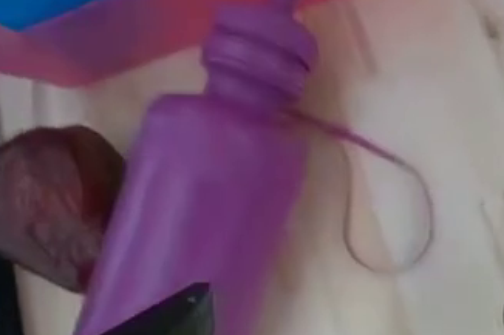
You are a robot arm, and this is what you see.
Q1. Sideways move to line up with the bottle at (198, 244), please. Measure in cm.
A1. left by 5.8 cm

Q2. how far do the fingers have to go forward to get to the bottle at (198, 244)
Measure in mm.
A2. 78 mm

